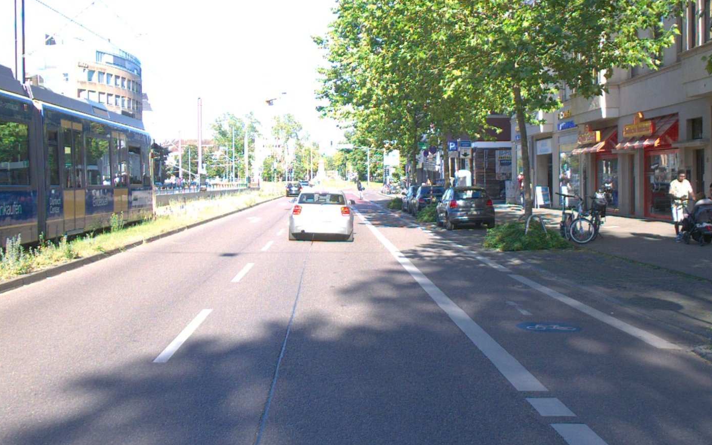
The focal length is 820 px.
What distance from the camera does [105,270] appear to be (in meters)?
14.9

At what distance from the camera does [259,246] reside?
21.4 meters

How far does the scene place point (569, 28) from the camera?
2015 cm

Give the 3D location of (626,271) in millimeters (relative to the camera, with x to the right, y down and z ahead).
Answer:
(5066, 877, 15504)

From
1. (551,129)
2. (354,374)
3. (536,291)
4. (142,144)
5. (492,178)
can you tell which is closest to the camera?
(354,374)

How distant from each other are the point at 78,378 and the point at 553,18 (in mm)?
14565

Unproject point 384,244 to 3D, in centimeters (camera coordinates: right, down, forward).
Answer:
(78, 58, 2263)

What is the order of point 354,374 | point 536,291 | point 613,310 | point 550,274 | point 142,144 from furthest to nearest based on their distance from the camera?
point 142,144 > point 550,274 > point 536,291 > point 613,310 > point 354,374

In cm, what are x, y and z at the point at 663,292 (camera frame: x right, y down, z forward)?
(473, 101, 1275)

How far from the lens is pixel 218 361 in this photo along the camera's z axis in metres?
7.50

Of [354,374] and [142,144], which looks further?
[142,144]

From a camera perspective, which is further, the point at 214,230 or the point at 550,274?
the point at 214,230

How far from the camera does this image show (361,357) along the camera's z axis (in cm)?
775

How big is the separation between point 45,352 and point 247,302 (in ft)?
12.3

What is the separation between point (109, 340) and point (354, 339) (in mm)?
2499

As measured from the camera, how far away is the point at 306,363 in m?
7.49

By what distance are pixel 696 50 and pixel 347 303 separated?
647 inches

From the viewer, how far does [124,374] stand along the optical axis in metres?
6.94

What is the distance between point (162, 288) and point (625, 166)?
2361 cm

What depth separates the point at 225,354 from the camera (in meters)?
7.75

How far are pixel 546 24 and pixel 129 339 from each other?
14971mm

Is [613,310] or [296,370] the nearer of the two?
[296,370]

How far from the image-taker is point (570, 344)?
8.54 m
